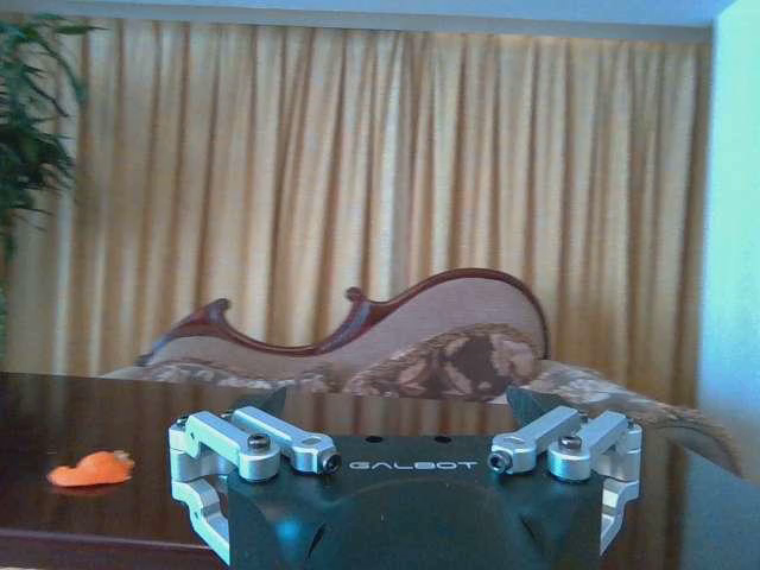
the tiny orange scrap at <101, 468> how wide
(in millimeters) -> 26mm.
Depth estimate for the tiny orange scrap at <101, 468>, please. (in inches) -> 15.8in.
